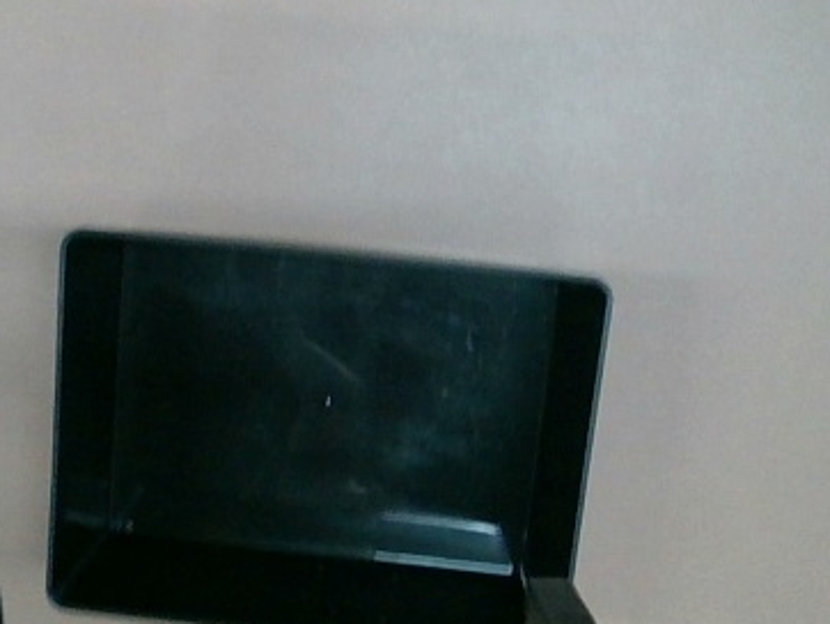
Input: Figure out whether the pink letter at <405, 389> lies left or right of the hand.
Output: I can't see the pink letter here.
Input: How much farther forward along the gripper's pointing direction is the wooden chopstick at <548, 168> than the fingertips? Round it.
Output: I'd need a view that shows the wooden chopstick, and this one doesn't.
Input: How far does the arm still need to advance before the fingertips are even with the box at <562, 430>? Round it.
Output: 40 cm
